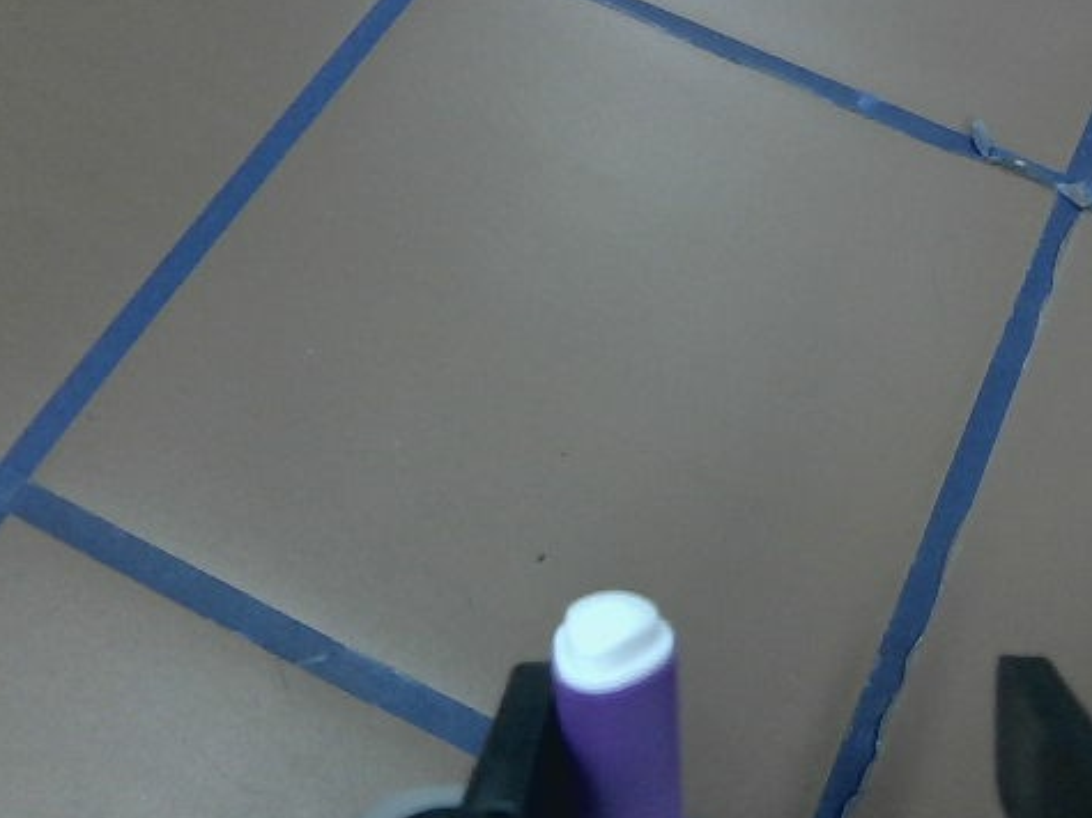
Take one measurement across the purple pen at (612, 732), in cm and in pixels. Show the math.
Actual size ≈ 1.6 cm
Endpoints: (564, 734), (677, 730)
Size in the image = √((677 - 564)² + (734 - 730)²) = 113 px
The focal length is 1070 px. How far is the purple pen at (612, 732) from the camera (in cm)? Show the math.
Depth = focal length × actual size / size in the image = 1070 × 1.6 / 113 = 15.2 cm
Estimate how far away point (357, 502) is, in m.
0.303
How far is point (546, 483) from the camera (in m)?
0.309
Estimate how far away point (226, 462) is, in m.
0.305
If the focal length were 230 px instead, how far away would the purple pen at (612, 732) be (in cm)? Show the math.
Depth = focal length × actual size / size in the image = 230 × 1.6 / 113 = 3.3 cm
